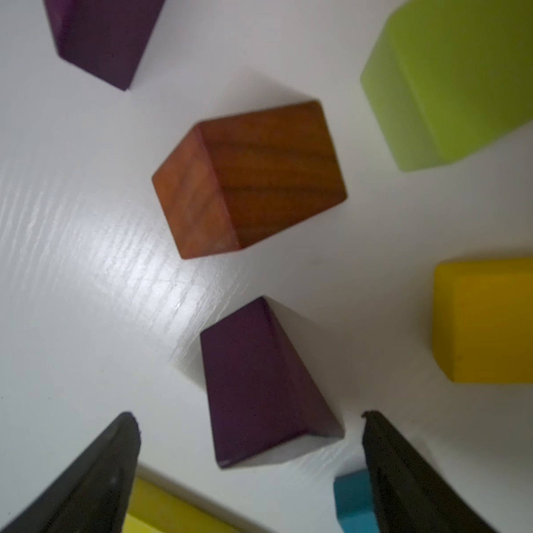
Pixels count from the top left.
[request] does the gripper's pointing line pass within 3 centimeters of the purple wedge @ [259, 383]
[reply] yes
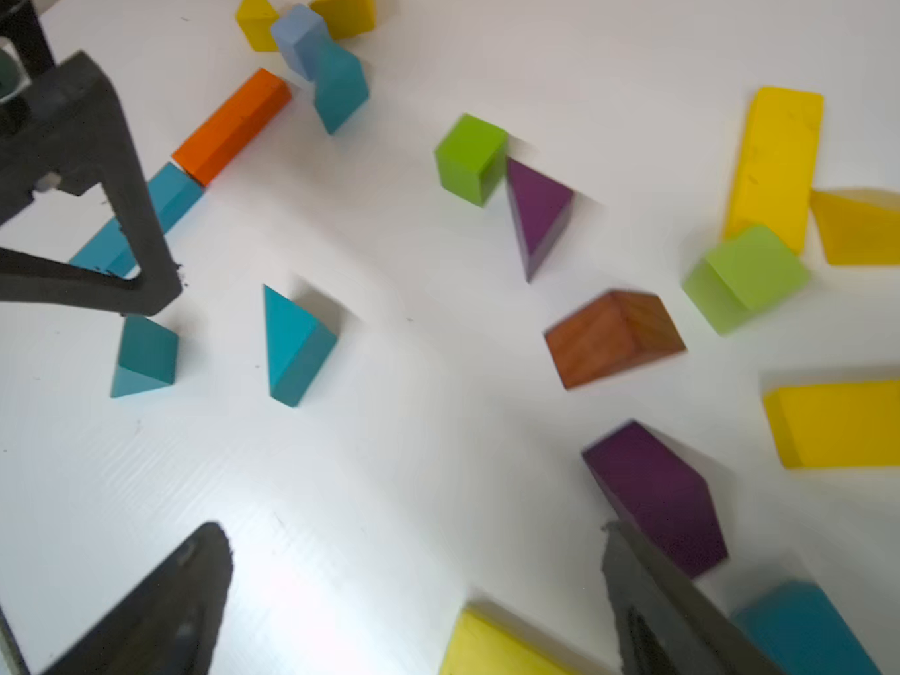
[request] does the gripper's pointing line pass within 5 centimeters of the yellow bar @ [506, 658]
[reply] no
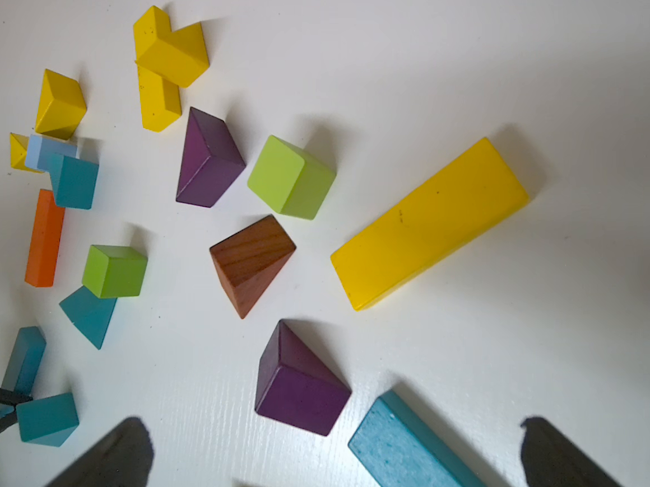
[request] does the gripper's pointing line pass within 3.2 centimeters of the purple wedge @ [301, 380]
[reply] no
